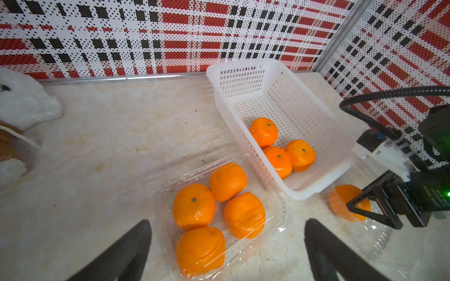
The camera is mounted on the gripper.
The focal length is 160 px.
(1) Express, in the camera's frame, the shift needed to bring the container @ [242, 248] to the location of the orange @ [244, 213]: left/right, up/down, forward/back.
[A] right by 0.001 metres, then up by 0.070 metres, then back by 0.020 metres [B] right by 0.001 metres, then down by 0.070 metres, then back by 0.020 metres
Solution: A
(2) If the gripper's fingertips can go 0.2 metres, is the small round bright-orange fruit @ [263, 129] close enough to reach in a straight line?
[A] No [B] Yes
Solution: A
